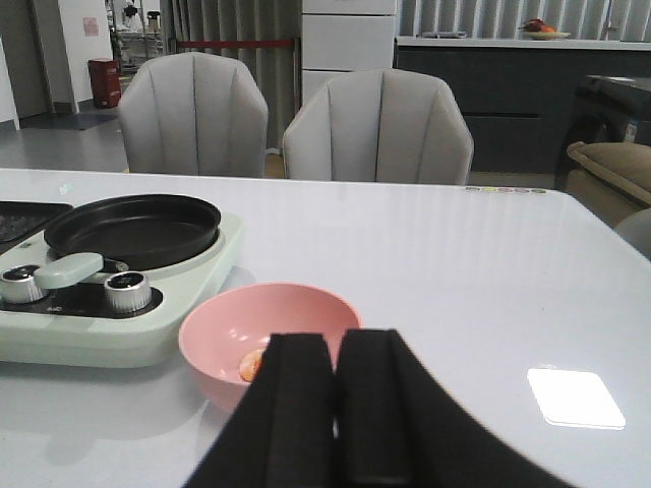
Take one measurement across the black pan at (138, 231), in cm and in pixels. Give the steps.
True size ≈ 15.8 cm
Edge pixels: (45, 235), (217, 229)
Size in the image = sqrt((217 - 45)^2 + (235 - 229)^2) = 172 px
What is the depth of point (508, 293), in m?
0.542
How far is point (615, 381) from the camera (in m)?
0.411
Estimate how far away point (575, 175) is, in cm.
159.0
